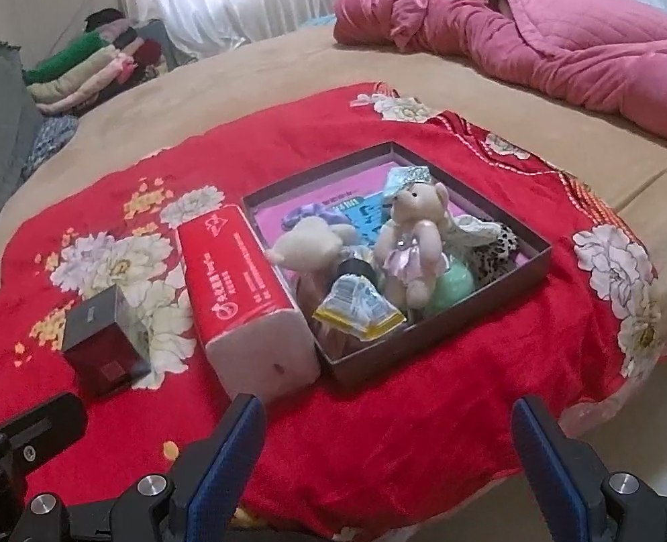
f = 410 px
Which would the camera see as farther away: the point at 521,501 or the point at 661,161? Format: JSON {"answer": "point at 521,501"}
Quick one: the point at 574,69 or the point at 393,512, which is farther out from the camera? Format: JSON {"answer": "point at 574,69"}
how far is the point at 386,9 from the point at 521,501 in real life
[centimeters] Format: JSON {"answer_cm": 127.8}
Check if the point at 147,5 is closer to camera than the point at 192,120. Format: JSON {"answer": false}
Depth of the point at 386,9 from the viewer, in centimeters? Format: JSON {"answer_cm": 103.1}
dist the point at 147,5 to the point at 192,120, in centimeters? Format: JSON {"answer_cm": 212.0}
